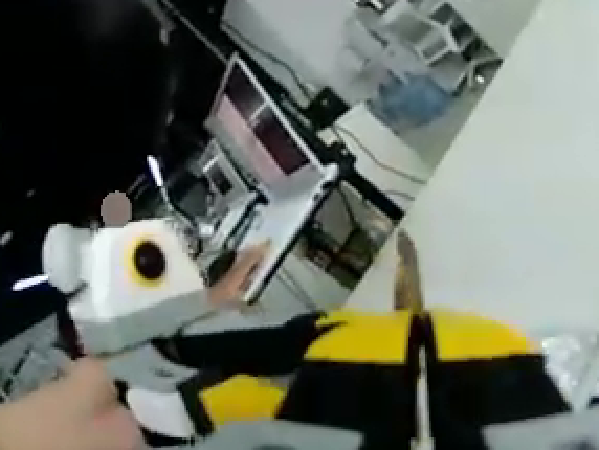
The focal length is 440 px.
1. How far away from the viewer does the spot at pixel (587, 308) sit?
0.9 feet
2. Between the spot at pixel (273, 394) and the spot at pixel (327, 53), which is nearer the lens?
the spot at pixel (273, 394)
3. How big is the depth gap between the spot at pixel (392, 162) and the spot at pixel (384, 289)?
5.5 feet
